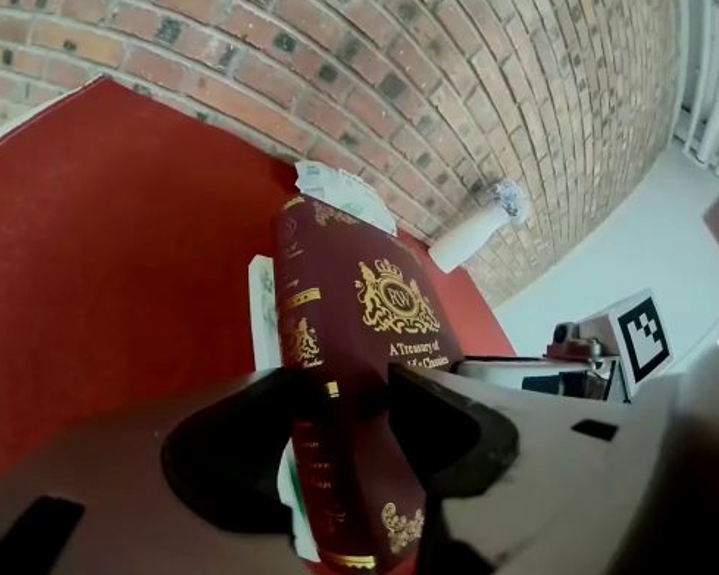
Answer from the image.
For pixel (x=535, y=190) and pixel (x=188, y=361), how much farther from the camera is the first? 520 millimeters
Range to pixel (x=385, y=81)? 289 millimeters
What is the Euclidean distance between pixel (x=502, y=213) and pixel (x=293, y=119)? 540 millimeters
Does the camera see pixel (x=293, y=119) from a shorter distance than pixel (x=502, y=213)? yes
